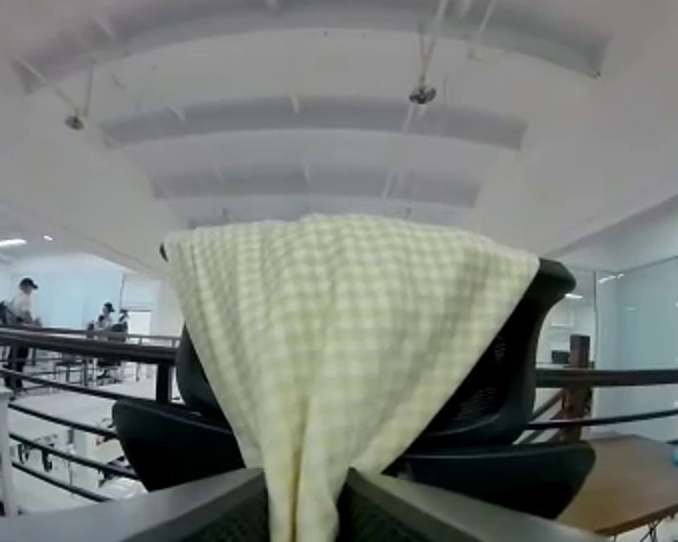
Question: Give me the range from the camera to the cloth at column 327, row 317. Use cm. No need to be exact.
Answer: It's 11 centimetres away.

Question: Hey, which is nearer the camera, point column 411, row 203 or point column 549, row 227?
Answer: I'd say point column 549, row 227.

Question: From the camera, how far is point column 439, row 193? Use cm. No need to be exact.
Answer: Around 469 centimetres.

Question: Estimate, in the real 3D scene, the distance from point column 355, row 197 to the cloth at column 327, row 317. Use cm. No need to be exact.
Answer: roughly 512 centimetres

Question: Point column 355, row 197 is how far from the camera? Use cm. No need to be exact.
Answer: Depth: 506 centimetres.

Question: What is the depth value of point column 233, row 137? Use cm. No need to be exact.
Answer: Maybe 377 centimetres.

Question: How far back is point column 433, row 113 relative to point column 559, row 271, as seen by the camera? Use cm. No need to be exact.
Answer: That's about 309 centimetres.

